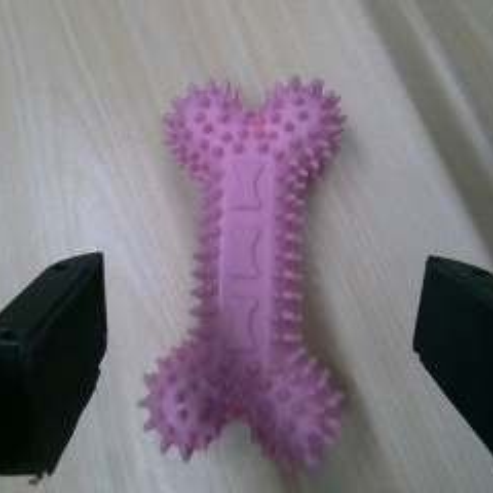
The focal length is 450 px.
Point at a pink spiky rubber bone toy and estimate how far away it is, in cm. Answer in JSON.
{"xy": [241, 374], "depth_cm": 12.4}
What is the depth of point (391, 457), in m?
0.140
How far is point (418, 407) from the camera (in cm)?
14.1
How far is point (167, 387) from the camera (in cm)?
12.7
